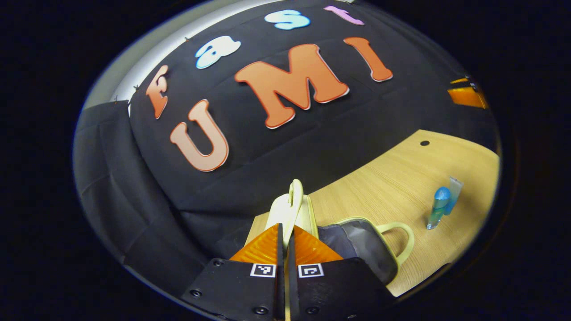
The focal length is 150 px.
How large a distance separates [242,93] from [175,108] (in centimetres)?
35.3

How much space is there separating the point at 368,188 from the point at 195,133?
69.6 cm

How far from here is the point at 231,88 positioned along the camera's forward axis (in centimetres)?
43.9

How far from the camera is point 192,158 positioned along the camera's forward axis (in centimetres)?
54.7

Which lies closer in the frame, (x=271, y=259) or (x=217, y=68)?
(x=271, y=259)

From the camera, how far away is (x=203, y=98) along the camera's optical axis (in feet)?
1.48

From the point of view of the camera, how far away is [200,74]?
408 mm

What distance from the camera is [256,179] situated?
1.910ft

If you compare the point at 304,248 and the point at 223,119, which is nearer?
the point at 304,248

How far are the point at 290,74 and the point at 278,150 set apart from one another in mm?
329

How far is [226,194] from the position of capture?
2.019 ft

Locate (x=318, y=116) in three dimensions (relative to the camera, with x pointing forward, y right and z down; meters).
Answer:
(0.473, 0.119, -0.190)

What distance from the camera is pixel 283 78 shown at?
41.9 centimetres

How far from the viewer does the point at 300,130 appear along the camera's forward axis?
0.50 m

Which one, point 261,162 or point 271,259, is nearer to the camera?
point 271,259

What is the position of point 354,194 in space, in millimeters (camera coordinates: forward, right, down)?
(397, 218, 110)

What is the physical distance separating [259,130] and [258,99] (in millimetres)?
132

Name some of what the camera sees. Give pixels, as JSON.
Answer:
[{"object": "pale yellow suitcase lid", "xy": [291, 206]}, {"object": "blue bottle", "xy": [439, 207]}, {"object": "clear tube", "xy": [455, 187]}, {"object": "cream handle", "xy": [399, 238]}]
